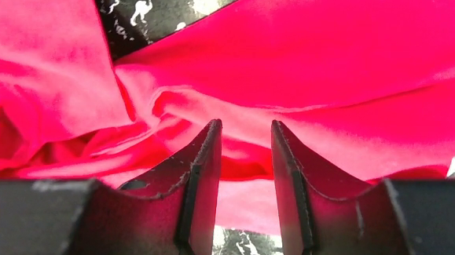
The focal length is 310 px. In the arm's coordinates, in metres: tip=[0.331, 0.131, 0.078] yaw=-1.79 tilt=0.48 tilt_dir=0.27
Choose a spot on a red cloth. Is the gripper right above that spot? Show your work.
Red cloth: pixel (367, 51)
Going straight down, the gripper lands at: (263, 87)
Offset right in the picture ≈ 0.057 m
Offset up in the picture ≈ 0.023 m
Picture right, in the arm's axes = (cos(yaw), sin(yaw)) = (cos(-1.79), sin(-1.79)) = (-0.217, -0.976)
Picture up, in the arm's axes = (-sin(yaw), cos(yaw)) = (0.976, -0.217)
Move = offset right × picture right + offset up × picture up = 0.057 × (-0.217, -0.976) + 0.023 × (0.976, -0.217) = (0.010, -0.061) m
New position = tip + move = (0.331, 0.131) + (0.010, -0.061) = (0.341, 0.070) m
Length of the move = √(0.010² + (-0.061)²) = 0.062 m
Lined up (within 0.02 m)? 0.062 ≥ 0.02, so no
